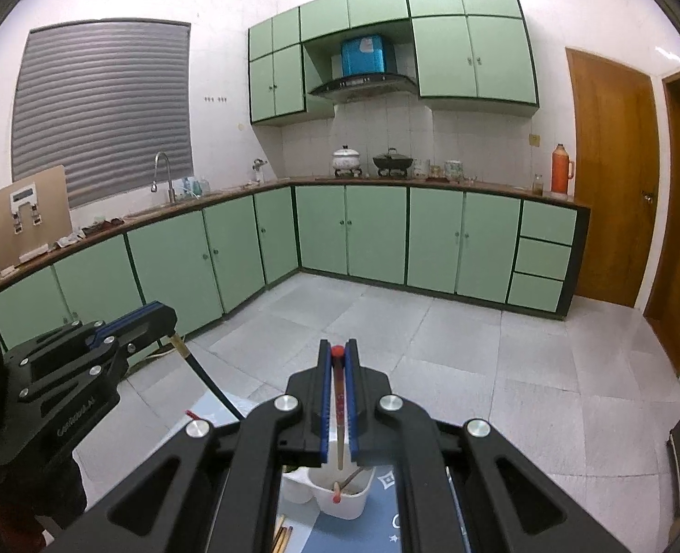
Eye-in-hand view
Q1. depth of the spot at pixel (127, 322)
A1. 0.13 metres

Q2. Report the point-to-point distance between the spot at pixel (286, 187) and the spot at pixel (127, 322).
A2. 2.13 metres

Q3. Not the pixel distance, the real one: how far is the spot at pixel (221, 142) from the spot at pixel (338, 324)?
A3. 1.76 metres

